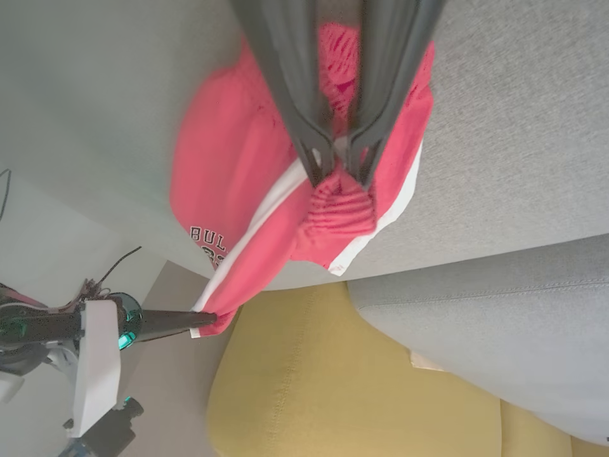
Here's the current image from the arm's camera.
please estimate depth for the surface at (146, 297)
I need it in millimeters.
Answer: 1014 millimetres
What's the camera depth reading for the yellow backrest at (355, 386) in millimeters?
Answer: 711 millimetres
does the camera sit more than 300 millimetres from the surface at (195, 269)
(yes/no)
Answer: yes
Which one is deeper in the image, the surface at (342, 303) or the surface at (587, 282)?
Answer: the surface at (342, 303)
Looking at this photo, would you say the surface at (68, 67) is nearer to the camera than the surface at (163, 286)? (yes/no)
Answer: yes
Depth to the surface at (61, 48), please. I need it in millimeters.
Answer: 235 millimetres
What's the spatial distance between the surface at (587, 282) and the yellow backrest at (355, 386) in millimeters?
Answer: 519 millimetres
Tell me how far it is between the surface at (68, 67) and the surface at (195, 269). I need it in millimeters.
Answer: 408 millimetres
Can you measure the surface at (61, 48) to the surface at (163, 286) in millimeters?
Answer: 781 millimetres
